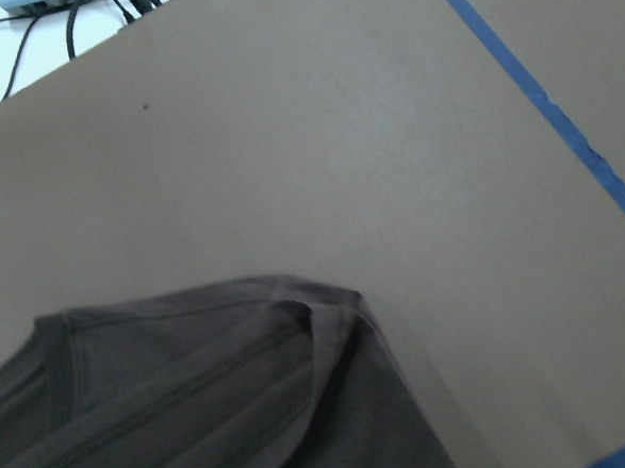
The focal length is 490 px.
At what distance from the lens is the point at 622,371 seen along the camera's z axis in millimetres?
227

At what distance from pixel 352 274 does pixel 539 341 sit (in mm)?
100

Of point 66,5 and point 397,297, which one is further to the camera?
point 66,5

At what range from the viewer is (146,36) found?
1.206 feet

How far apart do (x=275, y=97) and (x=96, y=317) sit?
0.177 metres

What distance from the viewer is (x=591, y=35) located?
0.941 feet

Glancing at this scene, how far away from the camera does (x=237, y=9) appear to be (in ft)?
1.169

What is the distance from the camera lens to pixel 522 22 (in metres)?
0.300

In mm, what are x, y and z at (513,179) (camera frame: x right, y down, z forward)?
(111, -30, 269)

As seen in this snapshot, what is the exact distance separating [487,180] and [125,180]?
228 millimetres

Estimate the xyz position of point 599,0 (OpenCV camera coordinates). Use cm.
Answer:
(17.5, -14.2, 29.3)

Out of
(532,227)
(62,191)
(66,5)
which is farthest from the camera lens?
(66,5)

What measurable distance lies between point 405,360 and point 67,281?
212 mm

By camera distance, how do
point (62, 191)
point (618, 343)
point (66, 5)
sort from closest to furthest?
point (618, 343), point (62, 191), point (66, 5)

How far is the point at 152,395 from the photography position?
10.77 inches

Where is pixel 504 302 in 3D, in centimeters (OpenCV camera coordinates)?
(9.8, 3.5, 24.9)

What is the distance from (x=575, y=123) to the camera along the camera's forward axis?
0.890 ft

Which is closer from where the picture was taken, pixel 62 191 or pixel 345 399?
pixel 345 399

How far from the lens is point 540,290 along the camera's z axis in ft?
0.811

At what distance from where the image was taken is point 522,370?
23.7 centimetres

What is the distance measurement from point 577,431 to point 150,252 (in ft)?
0.816

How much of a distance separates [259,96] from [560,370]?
0.784 ft
